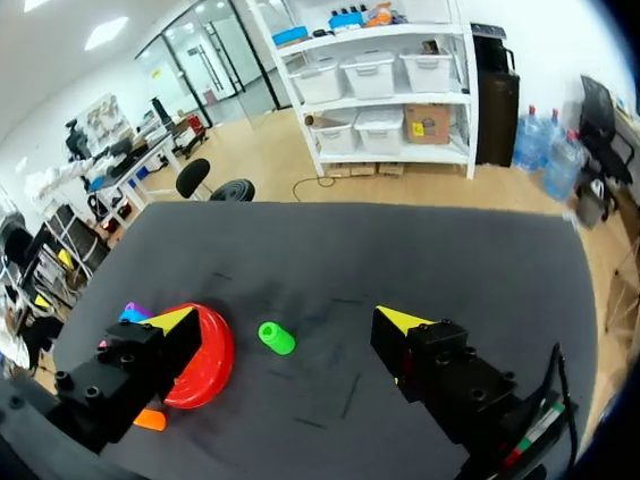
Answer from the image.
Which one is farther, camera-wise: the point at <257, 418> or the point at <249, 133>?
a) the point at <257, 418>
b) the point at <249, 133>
b)
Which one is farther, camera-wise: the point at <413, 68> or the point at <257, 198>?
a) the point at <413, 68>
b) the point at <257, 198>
b)
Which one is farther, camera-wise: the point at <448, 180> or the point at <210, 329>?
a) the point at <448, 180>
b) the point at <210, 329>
a)
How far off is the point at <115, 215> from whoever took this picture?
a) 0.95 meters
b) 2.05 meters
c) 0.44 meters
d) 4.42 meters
b)
